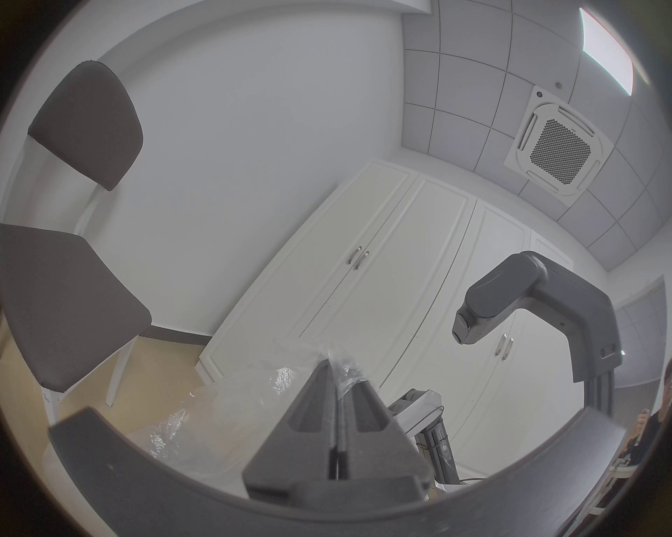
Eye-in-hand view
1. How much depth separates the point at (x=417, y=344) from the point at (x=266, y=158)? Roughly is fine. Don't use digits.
Fifteen centimetres.
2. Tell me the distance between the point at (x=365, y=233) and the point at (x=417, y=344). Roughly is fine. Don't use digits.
Fifty-eight centimetres.
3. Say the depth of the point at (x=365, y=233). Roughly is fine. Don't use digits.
Ninety-two centimetres.
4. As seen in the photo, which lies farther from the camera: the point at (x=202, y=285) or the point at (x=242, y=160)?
The point at (x=202, y=285).
